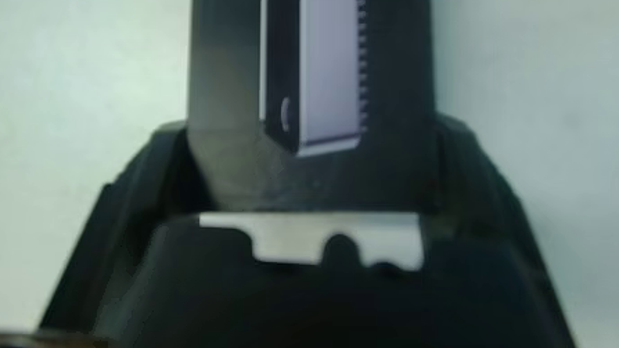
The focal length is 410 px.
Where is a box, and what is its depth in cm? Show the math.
Location: (312, 88)
Endpoints: (193, 17), (429, 17)
Apparent size = 429 - 193 = 236 px
True size ≈ 5.8 cm
Depth = focal length × true size / apparent size = 410 × 5.8 / 236 = 10.1 cm
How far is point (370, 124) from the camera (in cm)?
9.5
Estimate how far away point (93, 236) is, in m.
0.07
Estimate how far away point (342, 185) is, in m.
0.09
